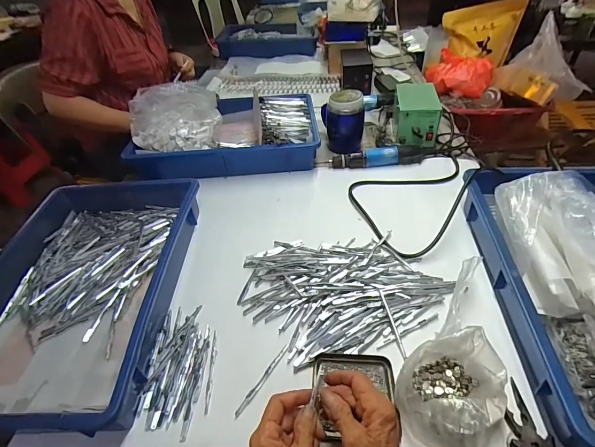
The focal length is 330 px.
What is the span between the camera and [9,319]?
51.6 centimetres

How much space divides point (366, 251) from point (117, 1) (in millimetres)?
1026

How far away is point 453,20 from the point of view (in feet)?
3.414

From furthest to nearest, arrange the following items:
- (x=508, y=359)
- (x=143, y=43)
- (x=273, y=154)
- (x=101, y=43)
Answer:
(x=143, y=43) > (x=101, y=43) > (x=273, y=154) > (x=508, y=359)

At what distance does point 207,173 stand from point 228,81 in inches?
26.10

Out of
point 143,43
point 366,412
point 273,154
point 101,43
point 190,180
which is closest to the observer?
point 366,412

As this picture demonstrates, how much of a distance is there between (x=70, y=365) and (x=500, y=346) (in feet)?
1.912

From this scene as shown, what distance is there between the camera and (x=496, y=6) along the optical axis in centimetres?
104.3

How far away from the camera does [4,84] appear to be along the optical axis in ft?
3.579

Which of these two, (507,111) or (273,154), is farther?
(507,111)

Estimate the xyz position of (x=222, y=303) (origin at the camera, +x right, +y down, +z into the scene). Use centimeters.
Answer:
(-11.6, 12.4, 50.6)

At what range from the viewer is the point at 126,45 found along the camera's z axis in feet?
3.191

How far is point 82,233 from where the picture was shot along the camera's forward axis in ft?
2.080

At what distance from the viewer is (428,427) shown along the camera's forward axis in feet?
1.163

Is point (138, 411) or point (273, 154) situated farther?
point (273, 154)

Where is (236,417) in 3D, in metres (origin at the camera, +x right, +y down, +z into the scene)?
(-0.073, 0.228, 0.384)

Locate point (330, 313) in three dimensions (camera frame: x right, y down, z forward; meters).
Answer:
(0.047, 0.130, 0.473)

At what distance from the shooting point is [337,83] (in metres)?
1.177

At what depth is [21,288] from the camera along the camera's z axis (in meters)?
0.543

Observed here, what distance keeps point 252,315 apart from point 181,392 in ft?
0.441

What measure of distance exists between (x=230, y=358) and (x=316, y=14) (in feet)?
5.366

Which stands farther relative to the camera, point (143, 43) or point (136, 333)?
point (143, 43)

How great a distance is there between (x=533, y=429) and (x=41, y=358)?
0.629m
